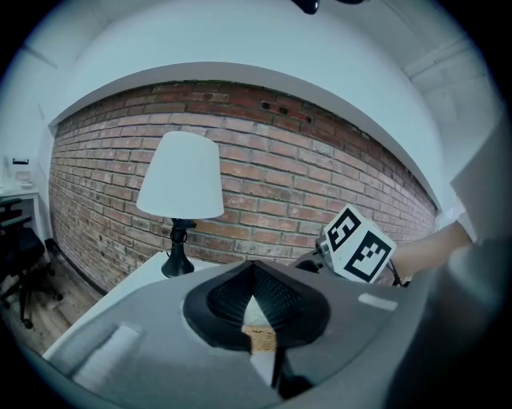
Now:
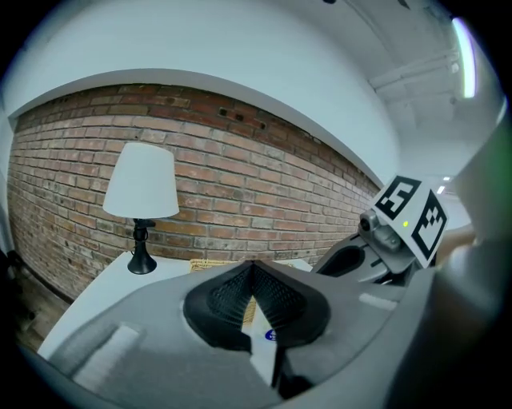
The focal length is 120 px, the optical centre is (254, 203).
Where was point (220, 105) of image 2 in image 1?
[261, 98]
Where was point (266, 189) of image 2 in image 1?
[316, 190]
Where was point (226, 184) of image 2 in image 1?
[272, 183]
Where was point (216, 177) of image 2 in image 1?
[261, 175]
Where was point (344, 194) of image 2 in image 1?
[393, 197]
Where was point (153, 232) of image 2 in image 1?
[191, 233]
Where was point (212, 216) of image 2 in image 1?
[256, 219]
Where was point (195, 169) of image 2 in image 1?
[239, 167]
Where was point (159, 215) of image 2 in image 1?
[203, 215]
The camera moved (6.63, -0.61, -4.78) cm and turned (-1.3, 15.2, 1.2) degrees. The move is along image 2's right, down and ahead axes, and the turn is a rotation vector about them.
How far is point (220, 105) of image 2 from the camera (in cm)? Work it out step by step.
In image 1: (261, 98)
Lens distortion: too large to triangulate
Depth by eye ≈ 44.2 cm
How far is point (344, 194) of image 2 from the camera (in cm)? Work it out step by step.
In image 1: (393, 197)
Lens distortion: too large to triangulate
Depth by eye ≈ 82.1 cm
